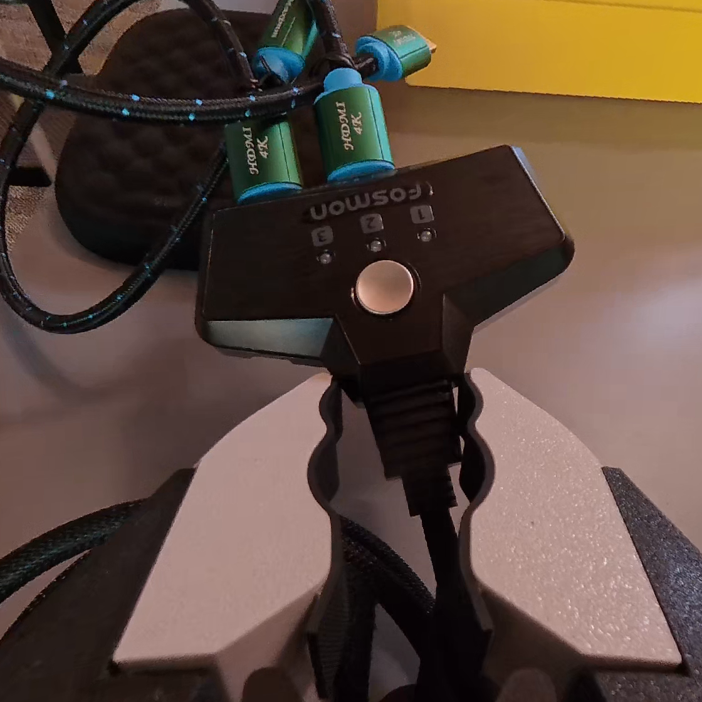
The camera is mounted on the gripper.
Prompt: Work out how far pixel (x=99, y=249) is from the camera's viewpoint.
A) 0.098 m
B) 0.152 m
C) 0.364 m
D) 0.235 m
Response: D

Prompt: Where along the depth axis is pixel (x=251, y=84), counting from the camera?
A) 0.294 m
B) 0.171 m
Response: B

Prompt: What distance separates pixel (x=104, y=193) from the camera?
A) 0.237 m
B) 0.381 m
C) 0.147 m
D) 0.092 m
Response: A

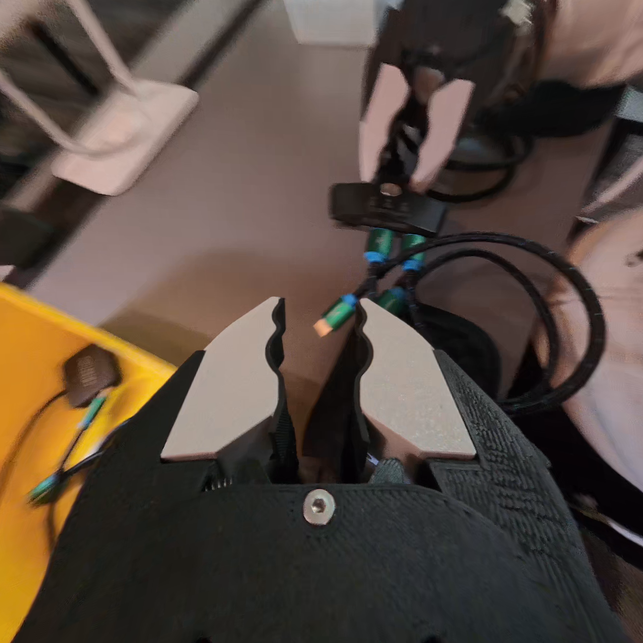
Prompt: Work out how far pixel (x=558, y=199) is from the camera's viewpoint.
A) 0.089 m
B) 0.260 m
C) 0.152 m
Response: B

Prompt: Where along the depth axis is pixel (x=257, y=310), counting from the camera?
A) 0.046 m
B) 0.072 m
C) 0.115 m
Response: C

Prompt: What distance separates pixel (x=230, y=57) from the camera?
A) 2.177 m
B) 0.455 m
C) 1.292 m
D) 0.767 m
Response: B

